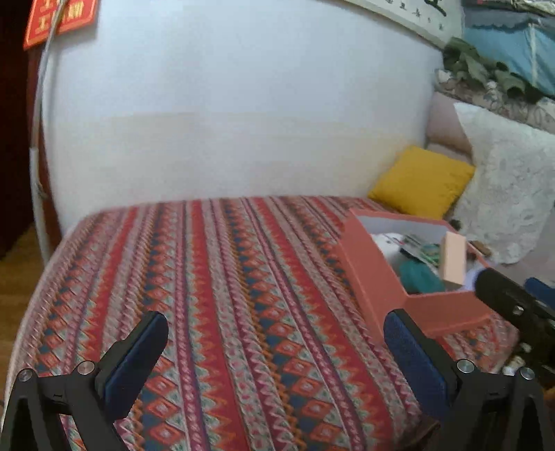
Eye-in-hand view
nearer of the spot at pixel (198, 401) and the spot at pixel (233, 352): spot at pixel (198, 401)
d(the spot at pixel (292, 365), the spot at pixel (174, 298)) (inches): 10.1
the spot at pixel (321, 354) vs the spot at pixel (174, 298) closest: spot at pixel (321, 354)
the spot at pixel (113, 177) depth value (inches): 26.1
